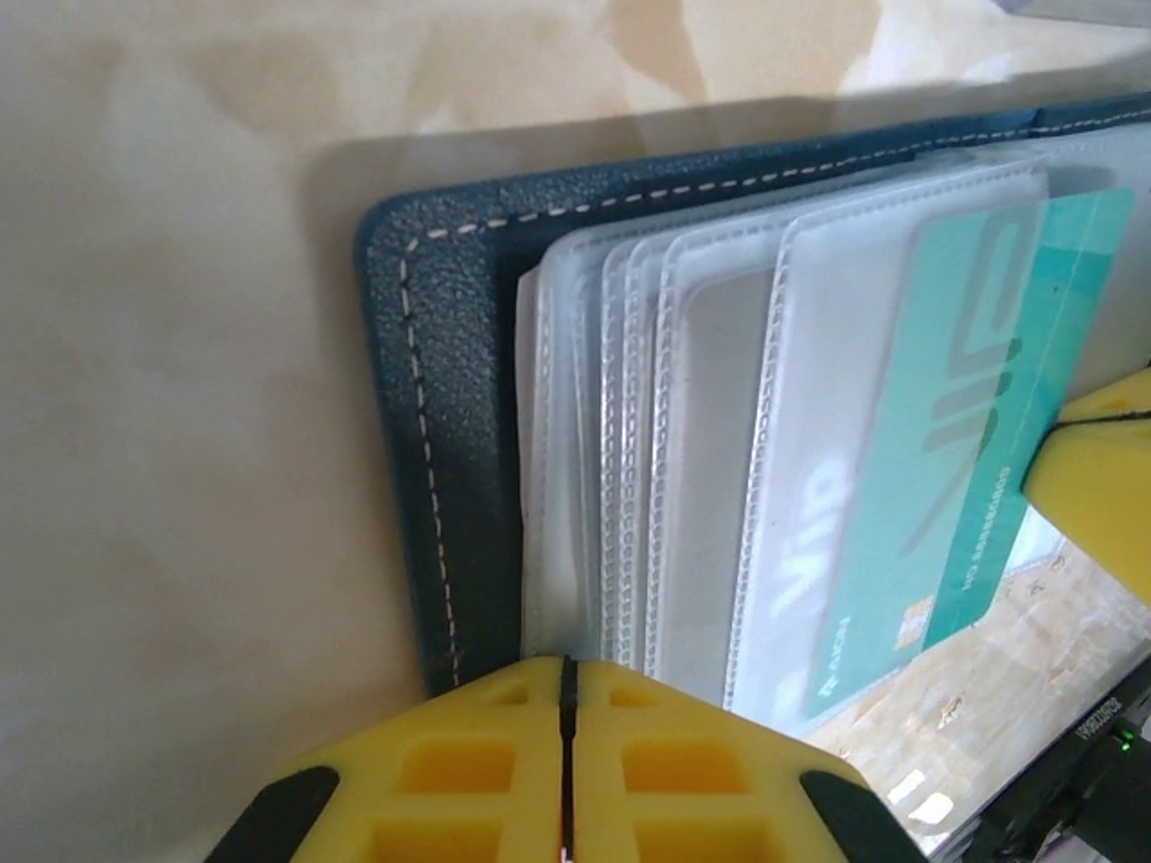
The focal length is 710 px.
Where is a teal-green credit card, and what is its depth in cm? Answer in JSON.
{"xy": [1004, 283], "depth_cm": 9.9}
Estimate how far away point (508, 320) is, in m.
0.068
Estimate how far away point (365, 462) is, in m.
0.069
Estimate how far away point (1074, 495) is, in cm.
12.5
